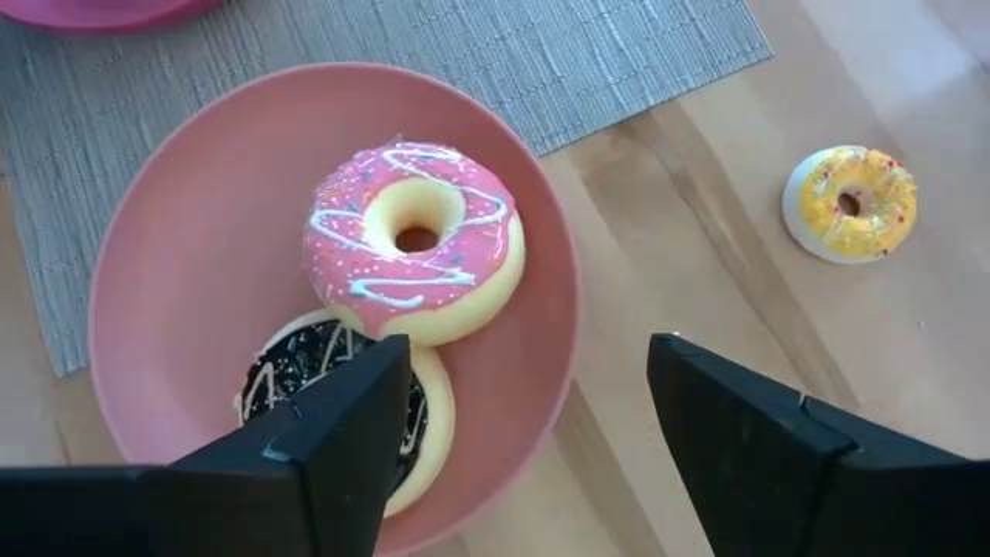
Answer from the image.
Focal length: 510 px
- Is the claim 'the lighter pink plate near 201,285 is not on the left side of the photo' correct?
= no
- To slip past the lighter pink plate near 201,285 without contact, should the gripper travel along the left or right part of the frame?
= right
